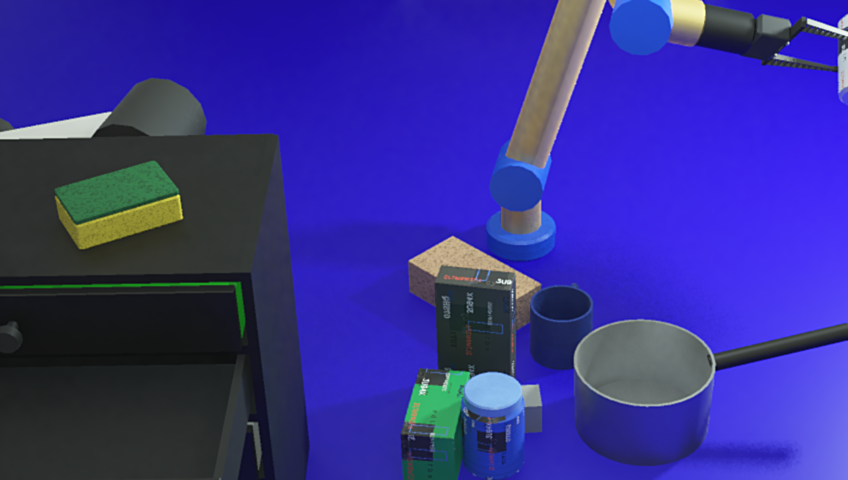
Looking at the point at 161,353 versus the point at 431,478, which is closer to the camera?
the point at 161,353

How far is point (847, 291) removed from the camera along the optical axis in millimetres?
2160

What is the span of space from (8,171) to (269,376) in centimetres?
35.5

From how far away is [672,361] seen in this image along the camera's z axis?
197.8 centimetres

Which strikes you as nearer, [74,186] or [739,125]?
[74,186]

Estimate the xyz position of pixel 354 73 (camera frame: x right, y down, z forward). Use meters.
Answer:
(-0.123, -0.294, 2.758)

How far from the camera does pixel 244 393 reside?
60.54 inches

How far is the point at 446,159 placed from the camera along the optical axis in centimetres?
249.8

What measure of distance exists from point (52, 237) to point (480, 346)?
610mm

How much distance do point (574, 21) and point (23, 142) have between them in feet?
2.436

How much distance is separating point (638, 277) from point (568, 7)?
410mm

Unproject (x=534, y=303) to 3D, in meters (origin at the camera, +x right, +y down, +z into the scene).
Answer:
(0.145, 0.083, 2.048)

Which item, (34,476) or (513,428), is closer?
(34,476)

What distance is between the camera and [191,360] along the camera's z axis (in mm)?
1629

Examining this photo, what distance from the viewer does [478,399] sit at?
181.7 centimetres

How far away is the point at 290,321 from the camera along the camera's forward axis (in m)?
1.762

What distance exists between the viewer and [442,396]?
6.156 ft
